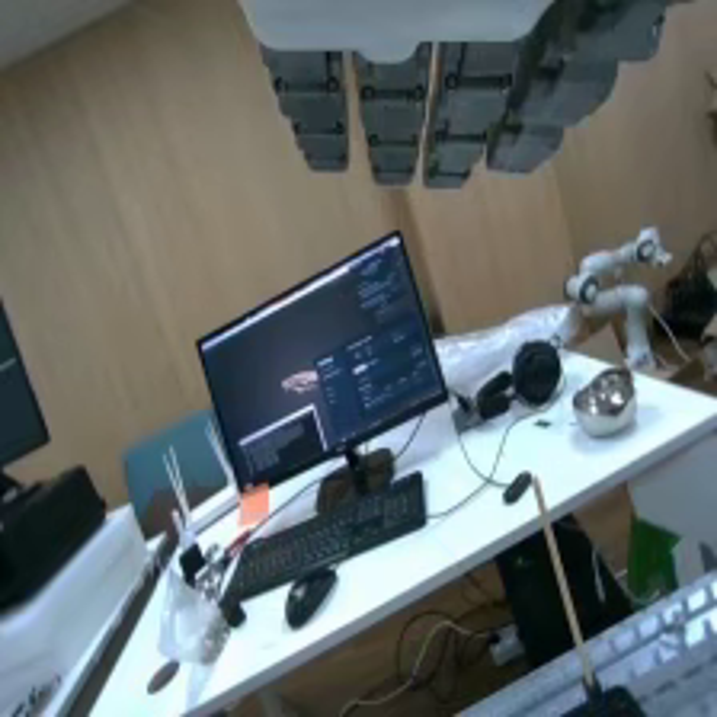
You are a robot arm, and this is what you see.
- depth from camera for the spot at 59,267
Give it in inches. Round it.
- 106 in
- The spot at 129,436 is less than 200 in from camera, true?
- Yes
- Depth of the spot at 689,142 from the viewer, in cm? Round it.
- 280 cm
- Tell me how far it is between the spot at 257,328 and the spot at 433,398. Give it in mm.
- 444 mm
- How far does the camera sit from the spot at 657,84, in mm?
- 2776 mm
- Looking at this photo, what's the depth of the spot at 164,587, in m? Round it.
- 1.09 m
